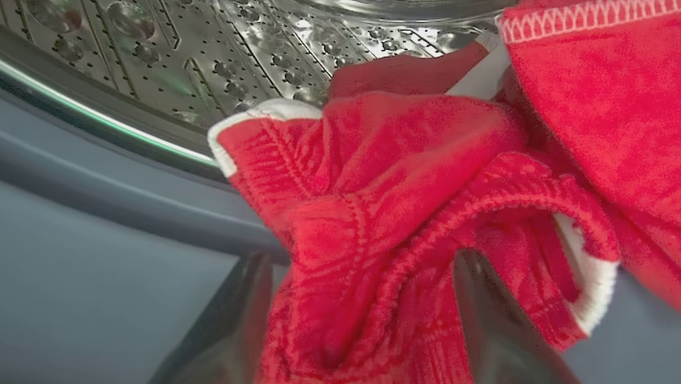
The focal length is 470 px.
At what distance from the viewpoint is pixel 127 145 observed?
0.17 meters

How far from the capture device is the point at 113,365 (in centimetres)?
12.9

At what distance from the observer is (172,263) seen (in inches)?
6.12

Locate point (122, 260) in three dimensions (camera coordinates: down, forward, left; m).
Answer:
(0.021, 0.147, 0.067)

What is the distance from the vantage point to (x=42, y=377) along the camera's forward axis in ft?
0.39

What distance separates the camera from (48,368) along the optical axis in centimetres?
12.1

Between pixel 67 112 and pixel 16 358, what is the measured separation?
0.289 ft

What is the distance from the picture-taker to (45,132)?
158 millimetres

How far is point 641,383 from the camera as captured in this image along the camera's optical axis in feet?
0.39

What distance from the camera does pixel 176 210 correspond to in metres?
0.17

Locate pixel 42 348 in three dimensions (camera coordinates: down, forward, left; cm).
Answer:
(4.0, 12.3, 7.7)

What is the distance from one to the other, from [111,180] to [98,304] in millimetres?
46

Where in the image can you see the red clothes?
[370,217]
